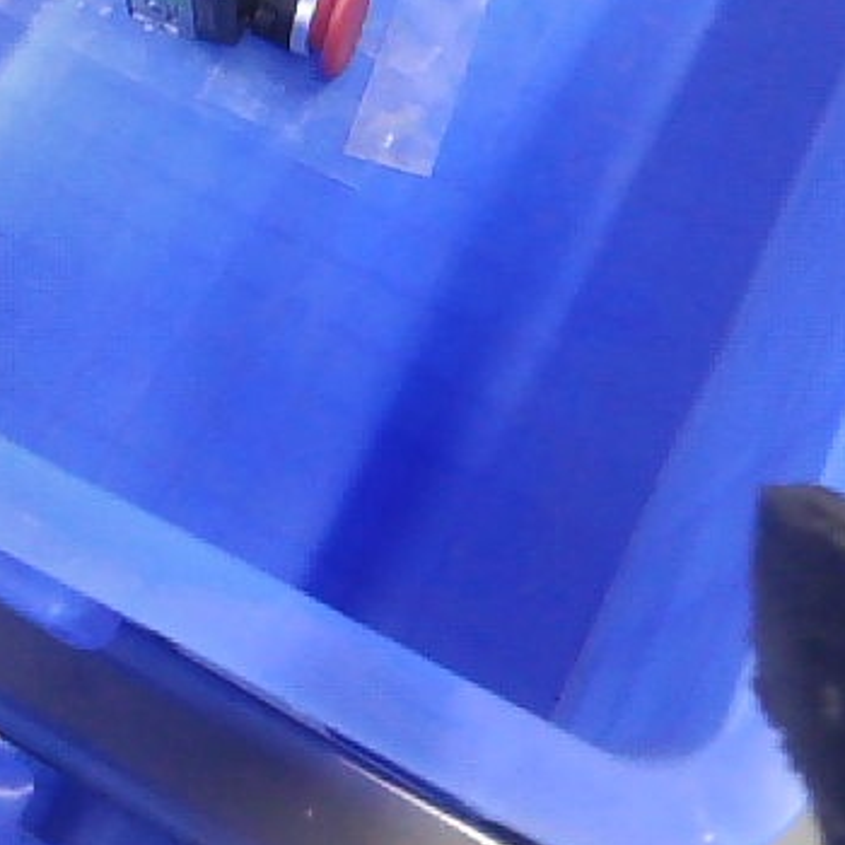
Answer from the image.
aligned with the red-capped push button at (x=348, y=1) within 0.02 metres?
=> No.
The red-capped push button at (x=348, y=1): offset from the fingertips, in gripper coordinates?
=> 0.012 metres right, then 0.028 metres up, then 0.307 metres forward.
